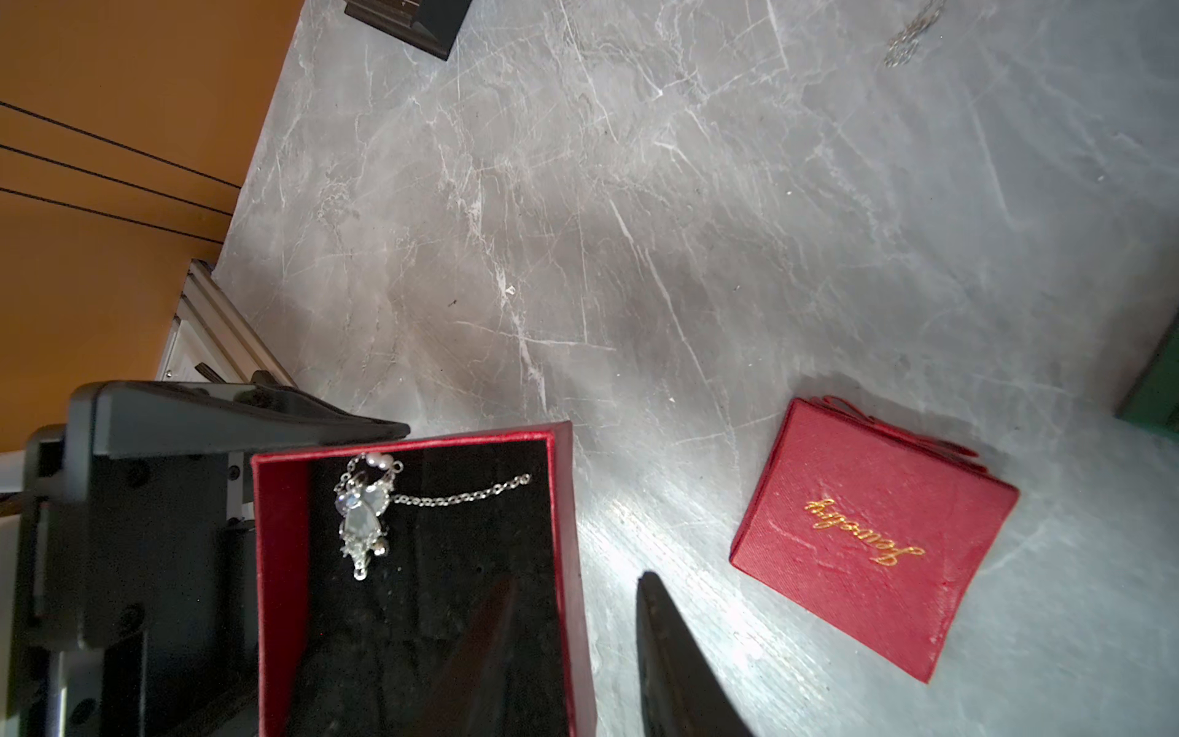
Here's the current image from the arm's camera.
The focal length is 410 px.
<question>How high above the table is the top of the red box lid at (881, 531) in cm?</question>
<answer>It reaches 2.0 centimeters.</answer>
